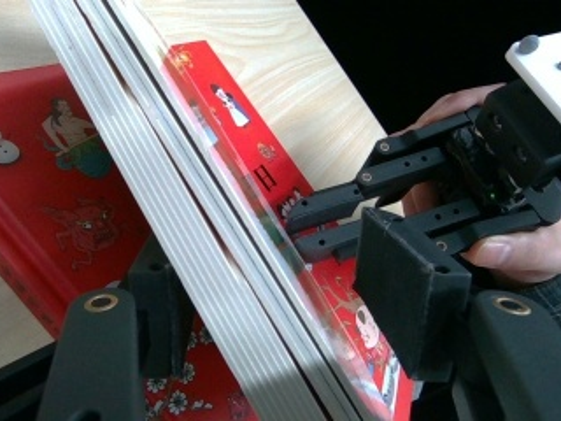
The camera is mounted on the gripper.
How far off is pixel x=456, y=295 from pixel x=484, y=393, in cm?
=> Measured in 3D, the distance from pixel x=484, y=393 to pixel x=456, y=295 is 1.6 centimeters.
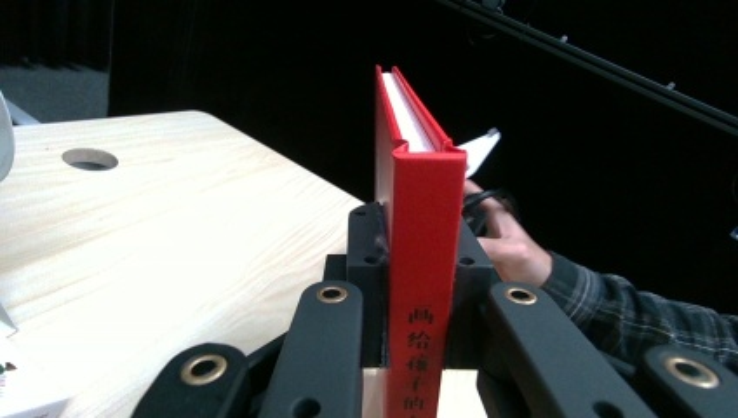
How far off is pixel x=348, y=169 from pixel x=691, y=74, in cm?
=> Measured in 3D, the distance from pixel x=691, y=74 to pixel x=348, y=169 is 103.7 centimeters.
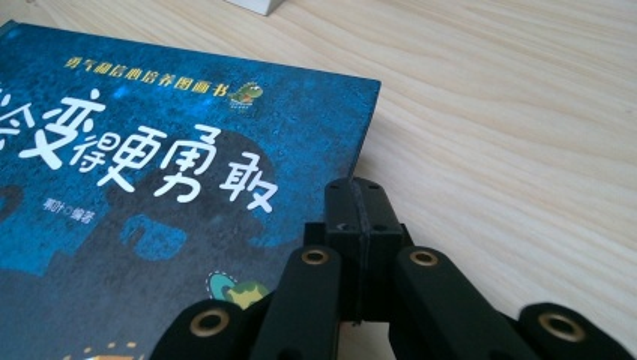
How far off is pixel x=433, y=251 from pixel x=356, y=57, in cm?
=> Measured in 3D, the distance from pixel x=356, y=57 to pixel x=433, y=251 is 14.7 centimeters.
